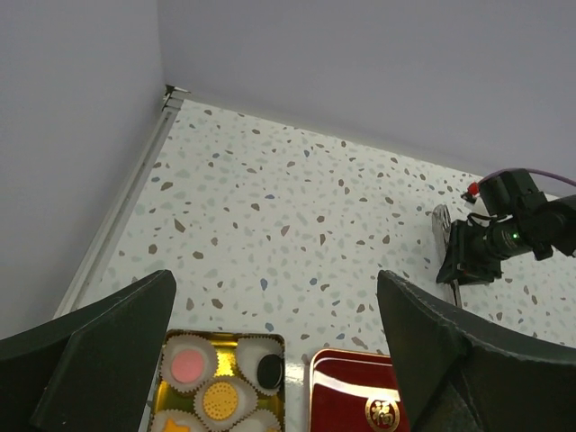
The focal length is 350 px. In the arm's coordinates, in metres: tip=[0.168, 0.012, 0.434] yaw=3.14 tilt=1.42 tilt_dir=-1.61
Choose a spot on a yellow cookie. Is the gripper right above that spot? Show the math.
Yellow cookie: pixel (220, 396)
Going straight down, the gripper lands at: (224, 392)
Gap right in the image ~ -0.005 m
Gap up in the image ~ -0.005 m
Image right, in the arm's axes = (cos(yaw), sin(yaw)) = (cos(3.14), sin(3.14)) = (-1.000, 0.002)
Image up, in the arm's axes = (-sin(yaw), cos(yaw)) = (-0.002, -1.000)
Move = gap right * image right + gap up * image up = -0.005 * (-1.000, 0.002) + (-0.005) * (-0.002, -1.000) = (0.005, 0.005) m
Goal = tip + move = (0.168, 0.012) + (0.005, 0.005) = (0.173, 0.017) m
Distance to move = sqrt(0.005**2 + 0.005**2) = 0.007 m
Lined up (within 0.02 m)? 0.007 < 0.02, so yes
